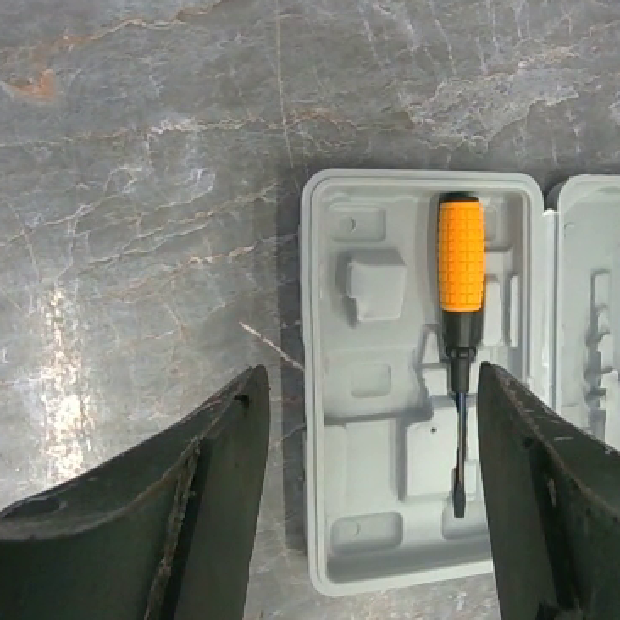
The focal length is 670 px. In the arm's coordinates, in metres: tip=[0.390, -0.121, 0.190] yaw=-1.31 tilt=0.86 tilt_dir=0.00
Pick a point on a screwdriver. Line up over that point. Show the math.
Screwdriver: pixel (459, 209)
Where the gripper would land: (270, 327)
Gap right in the image ≈ 0.087 m
Gap up in the image ≈ 0.056 m
Image right, in the arm's axes = (cos(yaw), sin(yaw)) = (cos(-1.31), sin(-1.31)) = (0.258, -0.966)
Image up, in the arm's axes = (-sin(yaw), cos(yaw)) = (0.966, 0.258)
Move = gap right × image right + gap up × image up = 0.087 × (0.258, -0.966) + 0.056 × (0.966, 0.258) = (0.077, -0.070) m
Target = tip + move = (0.390, -0.121) + (0.077, -0.070) = (0.467, -0.191) m
Length of the move = √(0.077² + (-0.070)²) = 0.104 m
Already lined up (within 0.02 m)? 0.104 ≥ 0.02, so no
